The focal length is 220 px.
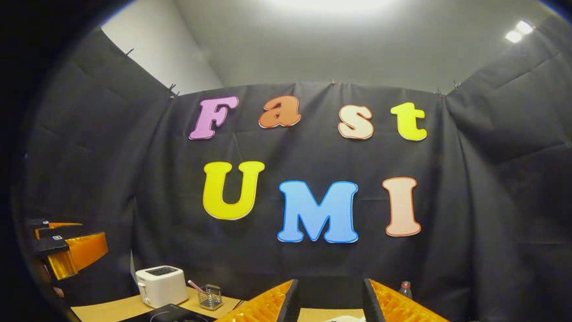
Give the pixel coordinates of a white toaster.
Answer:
(161, 285)

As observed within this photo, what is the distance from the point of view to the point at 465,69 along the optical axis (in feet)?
5.677

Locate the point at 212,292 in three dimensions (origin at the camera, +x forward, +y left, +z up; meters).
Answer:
(0.670, 0.344, -0.574)

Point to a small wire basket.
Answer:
(210, 296)

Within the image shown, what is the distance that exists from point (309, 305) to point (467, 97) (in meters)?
1.394

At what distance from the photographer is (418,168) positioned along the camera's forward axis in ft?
2.782

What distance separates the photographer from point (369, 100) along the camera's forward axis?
42.52 inches

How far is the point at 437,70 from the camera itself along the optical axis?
6.355ft

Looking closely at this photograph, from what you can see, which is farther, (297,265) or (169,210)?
(169,210)

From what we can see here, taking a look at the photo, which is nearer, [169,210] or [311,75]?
[169,210]

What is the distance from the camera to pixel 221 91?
4.223 ft

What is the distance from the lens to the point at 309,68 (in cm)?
261.7

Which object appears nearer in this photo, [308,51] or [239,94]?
[239,94]

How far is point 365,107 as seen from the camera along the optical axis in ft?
3.487

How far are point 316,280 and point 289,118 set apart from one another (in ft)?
2.928

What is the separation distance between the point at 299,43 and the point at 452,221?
2600mm

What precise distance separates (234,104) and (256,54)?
1.710m

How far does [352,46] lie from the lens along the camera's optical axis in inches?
83.84

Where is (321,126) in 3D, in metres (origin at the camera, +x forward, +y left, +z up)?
(1.039, -0.174, 0.199)
